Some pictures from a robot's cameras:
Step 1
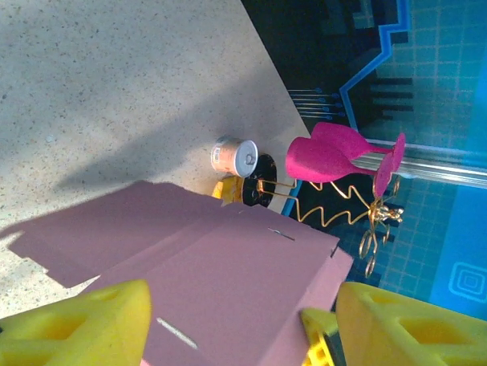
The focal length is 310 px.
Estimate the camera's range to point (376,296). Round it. 8 cm
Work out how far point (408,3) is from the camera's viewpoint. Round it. 49 cm
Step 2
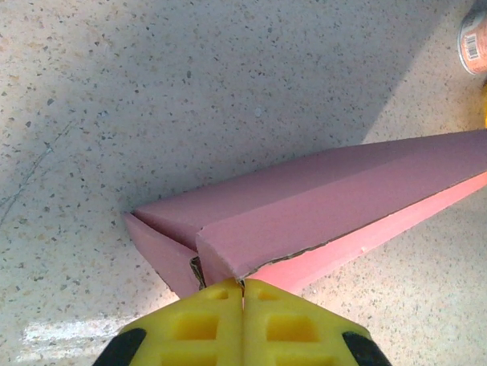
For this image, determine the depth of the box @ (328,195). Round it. 12 cm
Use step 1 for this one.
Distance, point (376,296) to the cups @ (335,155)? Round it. 50 cm
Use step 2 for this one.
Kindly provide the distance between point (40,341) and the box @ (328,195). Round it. 20 cm
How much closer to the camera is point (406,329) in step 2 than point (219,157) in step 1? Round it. 25 cm
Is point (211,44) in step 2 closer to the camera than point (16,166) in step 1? yes
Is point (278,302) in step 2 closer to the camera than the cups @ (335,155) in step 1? yes
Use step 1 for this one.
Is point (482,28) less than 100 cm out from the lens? yes
